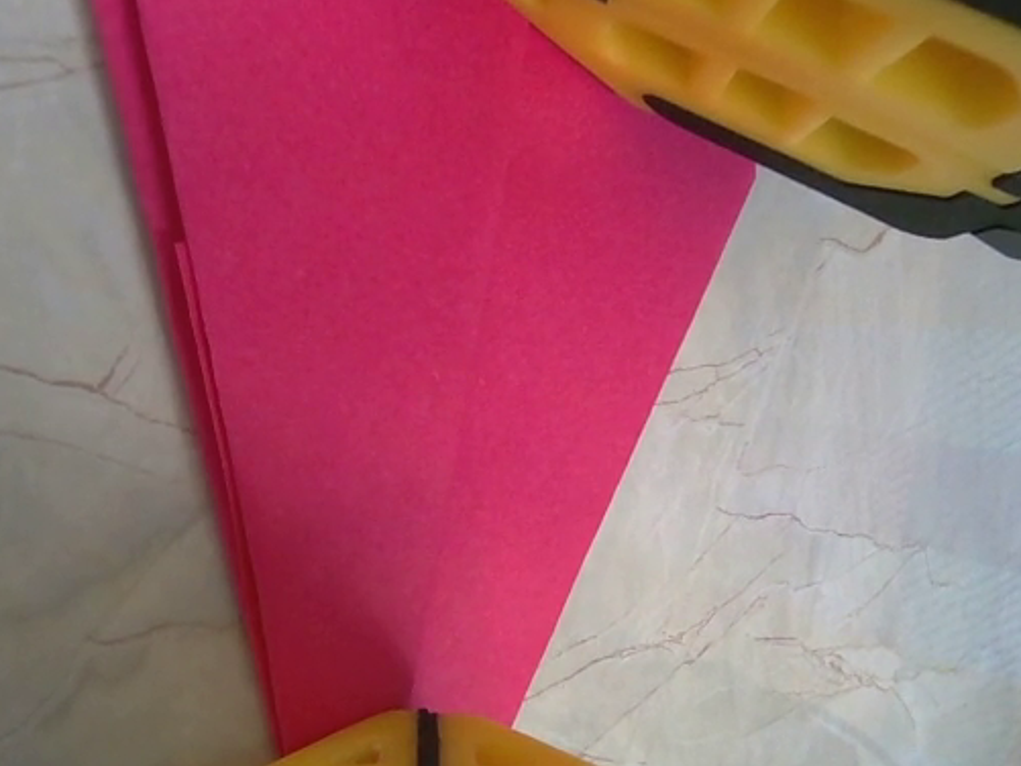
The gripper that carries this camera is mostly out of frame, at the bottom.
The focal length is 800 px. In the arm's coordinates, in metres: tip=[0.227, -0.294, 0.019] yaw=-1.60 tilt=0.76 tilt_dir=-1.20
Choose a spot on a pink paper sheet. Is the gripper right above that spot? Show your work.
Pink paper sheet: pixel (437, 253)
Where the gripper would land: (406, 747)
Gap right in the image ~ 0.004 m
Gap up in the image ~ 0.058 m
Image right, in the arm's axes = (cos(yaw), sin(yaw)) = (cos(-1.60), sin(-1.60)) = (-0.029, -1.000)
Image up, in the arm's axes = (-sin(yaw), cos(yaw)) = (1.000, -0.029)
Move = gap right * image right + gap up * image up = 0.004 * (-0.029, -1.000) + 0.058 * (1.000, -0.029) = (0.058, -0.006) m
Goal = tip + move = (0.227, -0.294) + (0.058, -0.006) = (0.285, -0.300) m
Distance to move = sqrt(0.058**2 + (-0.006)**2) = 0.058 m
Lined up (within 0.02 m)? 0.058 >= 0.02, so no
